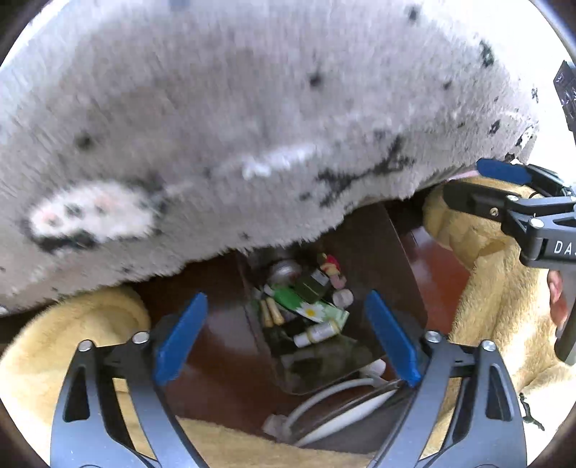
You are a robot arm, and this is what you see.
For the log: distance between the dark bin near (392, 281) and point (230, 122)?
243 millimetres
For the log: distance between the grey fleece near (223, 119) and point (407, 66)?
95 millimetres
For the log: distance between point (121, 348) and point (378, 115)?
166 millimetres
For the log: distance between point (119, 141) and point (241, 247)?
135 millimetres
In terms of distance to the camera, which is greater: the dark bin near (392, 281) or the grey fleece near (223, 119)?
the dark bin
Taking point (119, 141) as the closer one, how much farther is point (241, 247)?
122 millimetres
Find the distance between point (230, 122) and the camera.
83 millimetres
camera to point (267, 98) distance pls
79 millimetres
